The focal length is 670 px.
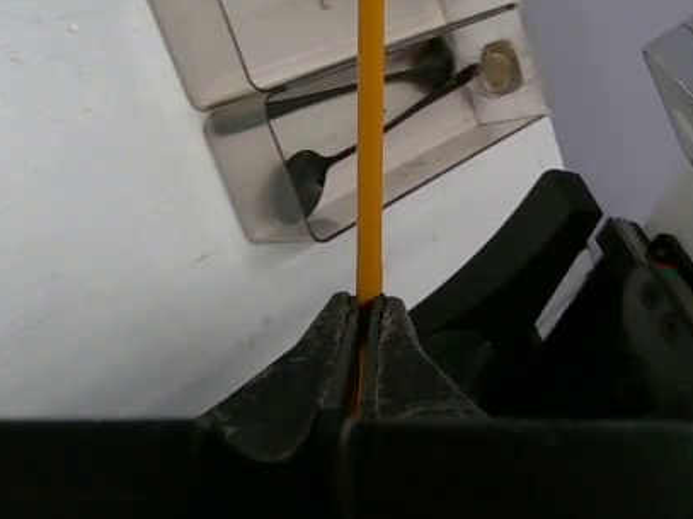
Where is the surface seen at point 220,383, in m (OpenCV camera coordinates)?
(-0.068, 0.067, 0.370)

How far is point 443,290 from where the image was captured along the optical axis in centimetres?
19.8

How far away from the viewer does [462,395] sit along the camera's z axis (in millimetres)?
89

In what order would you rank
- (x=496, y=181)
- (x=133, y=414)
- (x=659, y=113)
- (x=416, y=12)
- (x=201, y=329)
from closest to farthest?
(x=133, y=414), (x=201, y=329), (x=416, y=12), (x=496, y=181), (x=659, y=113)

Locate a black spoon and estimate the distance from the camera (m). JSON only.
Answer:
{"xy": [320, 171], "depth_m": 0.398}

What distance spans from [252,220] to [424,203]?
0.475 ft

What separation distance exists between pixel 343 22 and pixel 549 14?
25.3 cm

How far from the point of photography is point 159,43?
0.346 m

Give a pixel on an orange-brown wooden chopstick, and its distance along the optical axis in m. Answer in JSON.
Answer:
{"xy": [368, 60], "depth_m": 0.138}

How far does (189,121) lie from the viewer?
0.358 m

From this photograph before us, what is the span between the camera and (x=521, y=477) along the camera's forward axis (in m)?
0.032

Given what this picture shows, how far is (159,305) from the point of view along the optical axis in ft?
1.140

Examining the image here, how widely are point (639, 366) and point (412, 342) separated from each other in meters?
0.081

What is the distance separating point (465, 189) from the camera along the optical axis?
0.499m

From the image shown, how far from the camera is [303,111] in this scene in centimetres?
40.2

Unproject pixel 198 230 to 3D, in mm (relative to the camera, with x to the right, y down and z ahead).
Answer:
(-78, -16, 361)

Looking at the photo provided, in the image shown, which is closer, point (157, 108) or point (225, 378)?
point (157, 108)

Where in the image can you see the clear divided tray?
(227, 102)

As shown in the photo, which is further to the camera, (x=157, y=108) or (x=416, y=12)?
(x=416, y=12)

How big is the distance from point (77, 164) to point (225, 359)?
0.127 m
